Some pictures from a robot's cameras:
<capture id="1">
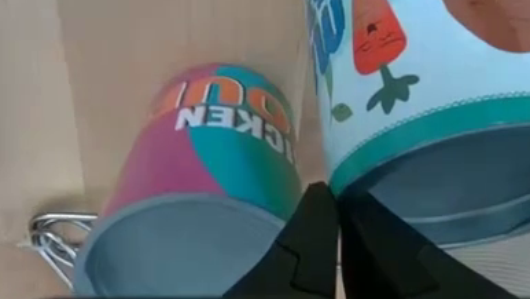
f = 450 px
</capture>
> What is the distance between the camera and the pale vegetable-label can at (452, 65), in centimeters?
8.3
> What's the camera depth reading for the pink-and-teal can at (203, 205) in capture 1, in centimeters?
10.8
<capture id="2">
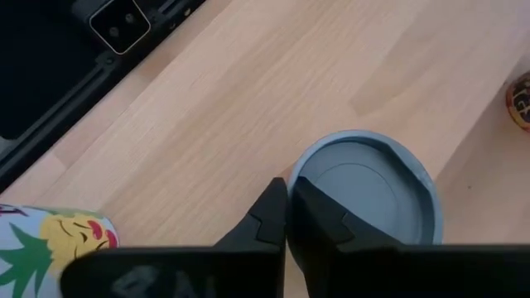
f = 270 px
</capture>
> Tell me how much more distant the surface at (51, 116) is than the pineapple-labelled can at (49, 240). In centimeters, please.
12.8
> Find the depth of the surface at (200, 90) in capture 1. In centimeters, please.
15.5
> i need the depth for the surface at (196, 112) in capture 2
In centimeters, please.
19.1
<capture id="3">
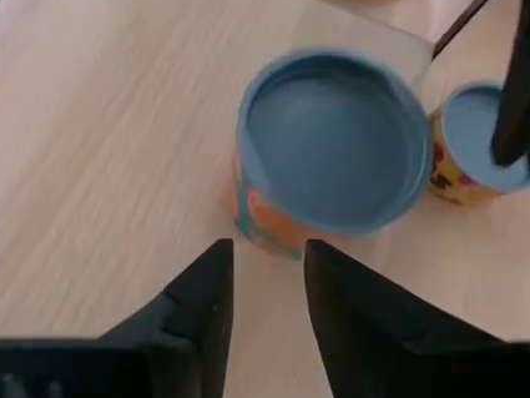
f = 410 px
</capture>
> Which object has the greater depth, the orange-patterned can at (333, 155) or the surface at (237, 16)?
surface at (237, 16)
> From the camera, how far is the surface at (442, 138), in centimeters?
22.1
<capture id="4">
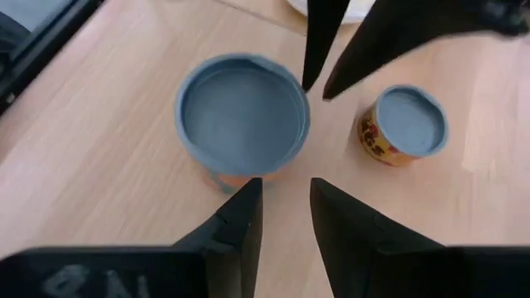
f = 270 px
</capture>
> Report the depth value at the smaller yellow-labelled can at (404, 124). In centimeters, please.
23.2
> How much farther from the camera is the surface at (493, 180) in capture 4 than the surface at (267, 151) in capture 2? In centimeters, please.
7.5
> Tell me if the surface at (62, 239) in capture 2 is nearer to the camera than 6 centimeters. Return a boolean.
false
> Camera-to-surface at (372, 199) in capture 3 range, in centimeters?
13.0
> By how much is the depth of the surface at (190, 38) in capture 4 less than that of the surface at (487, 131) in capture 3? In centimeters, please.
3.2
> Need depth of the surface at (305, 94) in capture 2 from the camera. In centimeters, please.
18.6
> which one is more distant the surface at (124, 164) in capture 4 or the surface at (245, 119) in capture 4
surface at (124, 164) in capture 4
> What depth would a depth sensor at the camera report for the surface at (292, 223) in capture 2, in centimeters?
10.0
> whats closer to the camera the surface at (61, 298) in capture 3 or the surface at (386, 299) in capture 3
surface at (386, 299) in capture 3
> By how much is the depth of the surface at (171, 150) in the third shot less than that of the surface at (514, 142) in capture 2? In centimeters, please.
3.2
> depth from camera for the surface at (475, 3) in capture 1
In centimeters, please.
8.9
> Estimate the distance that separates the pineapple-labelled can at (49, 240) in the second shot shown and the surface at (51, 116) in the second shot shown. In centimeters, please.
17.9
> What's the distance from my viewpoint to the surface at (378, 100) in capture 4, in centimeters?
22.4
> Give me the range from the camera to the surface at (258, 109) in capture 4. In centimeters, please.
13.9
